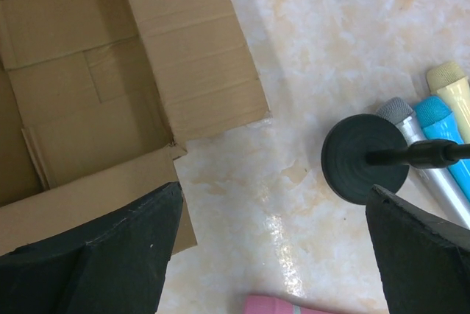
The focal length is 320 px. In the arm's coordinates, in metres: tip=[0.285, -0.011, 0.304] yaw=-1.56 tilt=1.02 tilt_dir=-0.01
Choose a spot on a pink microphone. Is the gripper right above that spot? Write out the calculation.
Pink microphone: pixel (271, 313)
Going straight down, the gripper lands at: (261, 197)
Error right in the picture ≈ 0.012 m
Error up in the picture ≈ -0.138 m
Picture right, in the arm's axes = (cos(yaw), sin(yaw)) = (cos(-1.56), sin(-1.56)) = (0.011, -1.000)
Picture up, in the arm's axes = (-sin(yaw), cos(yaw)) = (1.000, 0.011)
Move = error right * picture right + error up * picture up = 0.012 * (0.011, -1.000) + (-0.138) * (1.000, 0.011) = (-0.138, -0.014) m
Goal = tip + move = (0.285, -0.011) + (-0.138, -0.014) = (0.147, -0.025) m
Distance to move = sqrt((-0.138)^2 + (-0.014)^2) = 0.139 m
Lined up (within 0.02 m)? 0.139 >= 0.02, so no
